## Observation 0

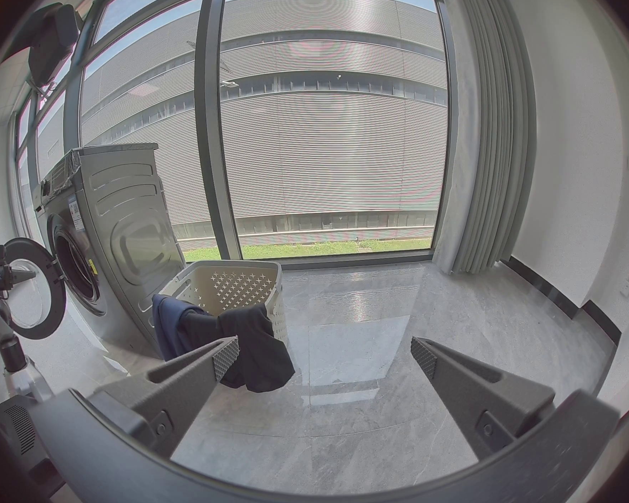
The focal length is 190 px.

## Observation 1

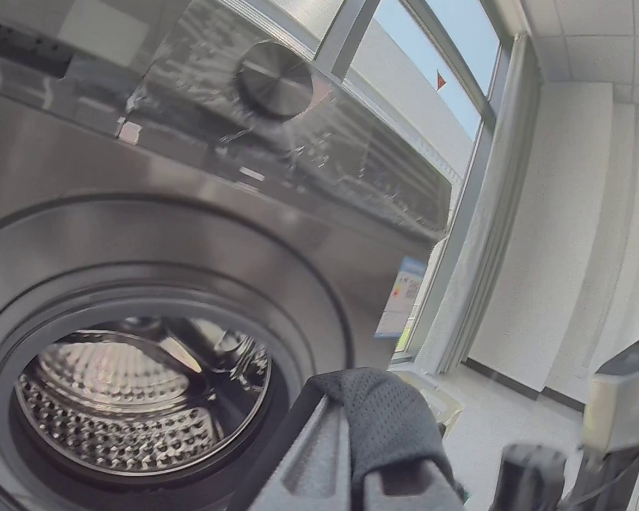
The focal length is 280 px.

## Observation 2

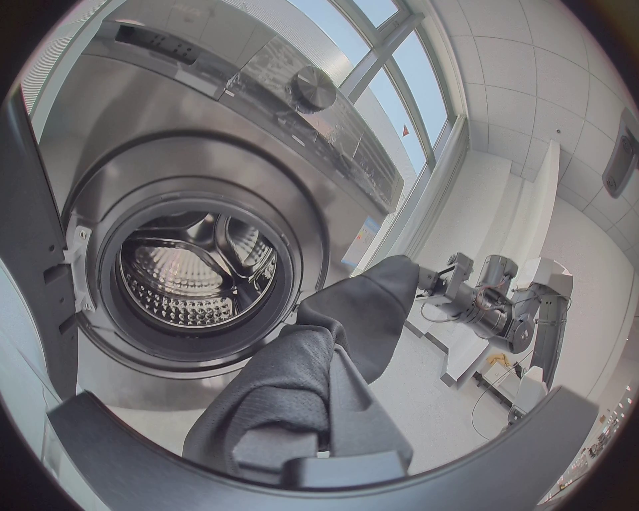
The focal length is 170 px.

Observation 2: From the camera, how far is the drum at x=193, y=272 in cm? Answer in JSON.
{"value_cm": 46.8}
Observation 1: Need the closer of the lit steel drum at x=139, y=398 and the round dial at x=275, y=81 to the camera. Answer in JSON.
{"value": "round dial"}
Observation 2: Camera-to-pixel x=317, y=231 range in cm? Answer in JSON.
{"value_cm": 29.4}
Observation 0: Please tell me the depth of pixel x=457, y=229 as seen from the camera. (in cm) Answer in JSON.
{"value_cm": 90.6}
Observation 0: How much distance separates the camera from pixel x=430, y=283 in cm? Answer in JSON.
{"value_cm": 99.6}
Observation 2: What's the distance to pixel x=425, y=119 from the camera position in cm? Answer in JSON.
{"value_cm": 134.5}
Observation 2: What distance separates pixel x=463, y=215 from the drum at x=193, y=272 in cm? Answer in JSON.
{"value_cm": 277.2}
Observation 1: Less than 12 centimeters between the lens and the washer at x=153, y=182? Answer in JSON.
{"value": false}
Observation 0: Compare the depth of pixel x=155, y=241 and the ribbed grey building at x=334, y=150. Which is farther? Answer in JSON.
{"value": "ribbed grey building at x=334, y=150"}
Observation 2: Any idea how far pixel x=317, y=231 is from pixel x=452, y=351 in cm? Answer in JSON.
{"value_cm": 240.2}
